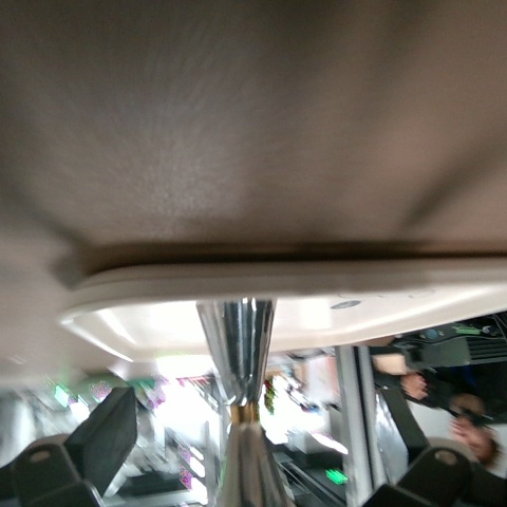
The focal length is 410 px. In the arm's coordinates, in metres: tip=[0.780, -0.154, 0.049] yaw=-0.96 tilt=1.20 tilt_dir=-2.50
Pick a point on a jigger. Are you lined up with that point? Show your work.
Jigger: pixel (238, 326)
Spot straight below the gripper: (256, 412)
Offset right in the image ≈ -0.003 m
Offset up in the image ≈ 0.015 m
Image right, in the arm's axes = (cos(yaw), sin(yaw)) = (cos(-0.96), sin(-0.96)) = (0.574, -0.819)
Image up, in the arm's axes = (-sin(yaw), cos(yaw)) = (0.819, 0.574)
Move = offset right * image right + offset up * image up = -0.003 * (0.574, -0.819) + 0.015 * (0.819, 0.574) = (0.011, 0.011) m
New position = tip + move = (0.780, -0.154) + (0.011, 0.011) = (0.791, -0.143) m
Distance to move = sqrt(0.011^2 + 0.011^2) = 0.016 m
Lined up (within 0.02 m)? 0.016 < 0.02, so yes
